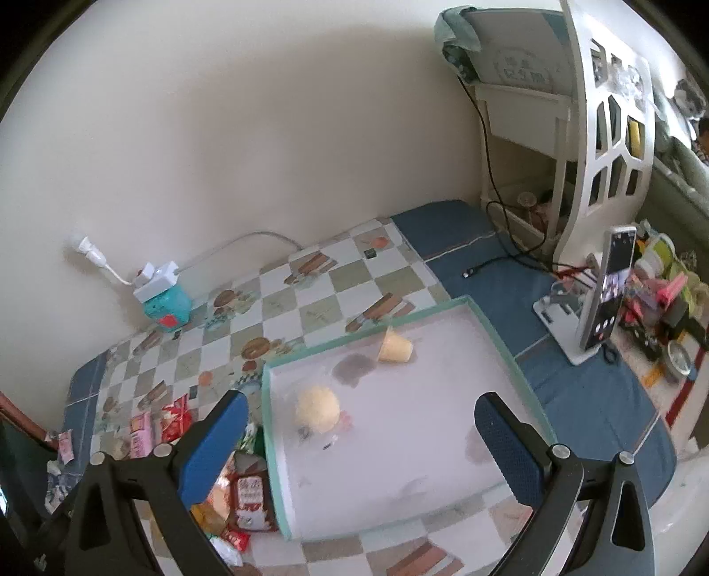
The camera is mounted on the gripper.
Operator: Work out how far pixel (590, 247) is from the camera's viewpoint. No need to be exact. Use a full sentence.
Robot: Looking through the camera, pixel (590, 247) is about 35 centimeters away.
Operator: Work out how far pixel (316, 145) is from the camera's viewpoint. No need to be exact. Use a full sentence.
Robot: Looking through the camera, pixel (316, 145) is about 42 centimeters away.
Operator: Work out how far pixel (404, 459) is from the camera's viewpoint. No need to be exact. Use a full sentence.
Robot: Looking through the camera, pixel (404, 459) is about 26 centimeters away.
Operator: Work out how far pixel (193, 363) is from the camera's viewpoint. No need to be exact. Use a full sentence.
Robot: Looking through the camera, pixel (193, 363) is about 41 centimeters away.
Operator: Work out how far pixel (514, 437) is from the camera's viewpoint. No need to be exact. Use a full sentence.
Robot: Looking through the camera, pixel (514, 437) is about 7 centimeters away.
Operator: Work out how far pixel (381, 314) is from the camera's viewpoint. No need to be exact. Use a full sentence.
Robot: Looking through the camera, pixel (381, 314) is about 39 centimeters away.
